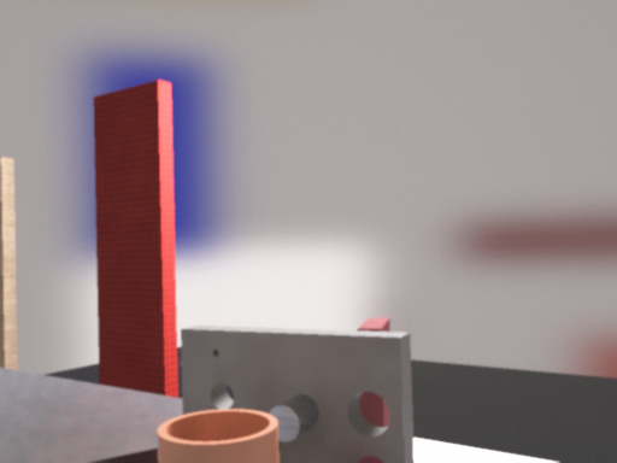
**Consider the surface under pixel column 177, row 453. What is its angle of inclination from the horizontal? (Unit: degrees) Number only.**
90

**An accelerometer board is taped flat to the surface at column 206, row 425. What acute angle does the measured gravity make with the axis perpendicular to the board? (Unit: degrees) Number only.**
90

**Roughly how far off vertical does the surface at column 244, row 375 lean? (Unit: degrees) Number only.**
0

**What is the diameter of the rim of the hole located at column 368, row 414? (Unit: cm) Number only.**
2.9

